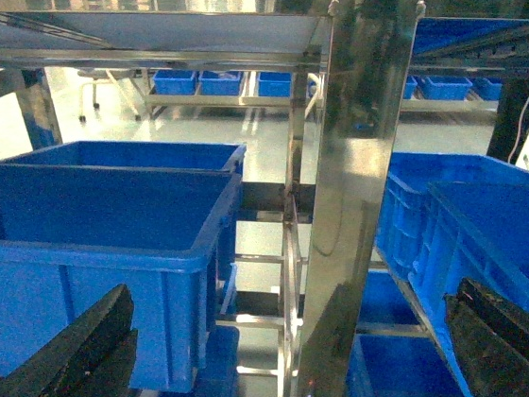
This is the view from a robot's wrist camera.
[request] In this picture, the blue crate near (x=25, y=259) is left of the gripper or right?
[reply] The answer is left.
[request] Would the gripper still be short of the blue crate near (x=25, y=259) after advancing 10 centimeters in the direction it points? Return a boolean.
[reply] true
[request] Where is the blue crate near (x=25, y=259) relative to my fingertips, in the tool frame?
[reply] Go 22.0 centimeters to the left, 14.4 centimeters down and 20.2 centimeters forward.
